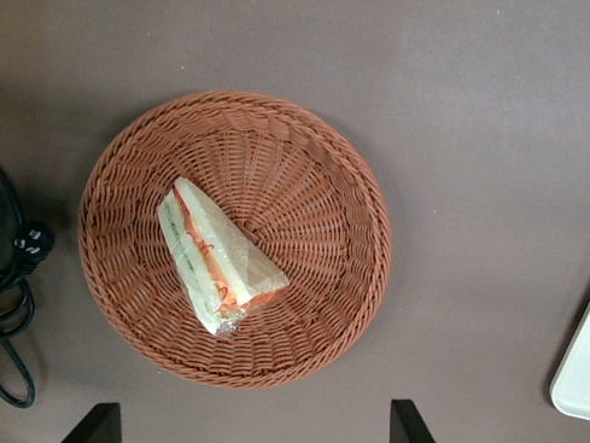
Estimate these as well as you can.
Find the depth of the point at [200, 150].
~461 millimeters.
Distance of the basket located at [332, 158] relative to the sandwich located at [218, 260]?
~135 millimeters.
Find the depth of the point at [465, 249].
~485 millimeters.
Tell me if the sandwich located at [218, 260] is beyond 700 millimeters from the camera. Return a boolean.
False
